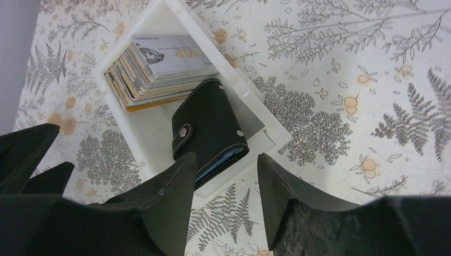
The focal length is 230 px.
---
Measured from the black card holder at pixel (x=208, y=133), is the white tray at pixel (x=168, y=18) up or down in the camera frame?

up

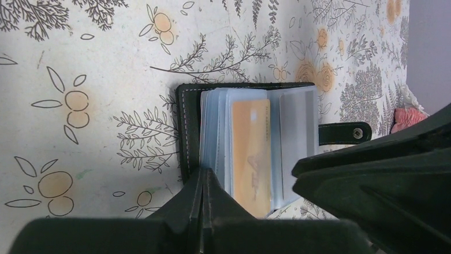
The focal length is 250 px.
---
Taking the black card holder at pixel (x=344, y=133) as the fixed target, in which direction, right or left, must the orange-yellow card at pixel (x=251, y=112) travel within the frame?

right

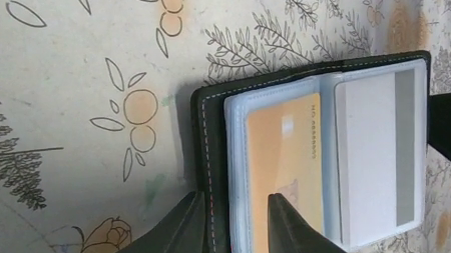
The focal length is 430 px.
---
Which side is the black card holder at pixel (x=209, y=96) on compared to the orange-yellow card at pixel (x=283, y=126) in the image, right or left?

left

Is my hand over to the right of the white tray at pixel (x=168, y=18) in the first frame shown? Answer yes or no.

yes

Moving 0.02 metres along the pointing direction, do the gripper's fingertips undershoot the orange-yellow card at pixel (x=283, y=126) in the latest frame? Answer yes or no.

yes

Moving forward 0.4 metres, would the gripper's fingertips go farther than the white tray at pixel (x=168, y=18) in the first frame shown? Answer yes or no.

yes

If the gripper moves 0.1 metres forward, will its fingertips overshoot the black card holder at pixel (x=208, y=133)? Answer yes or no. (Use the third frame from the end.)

yes

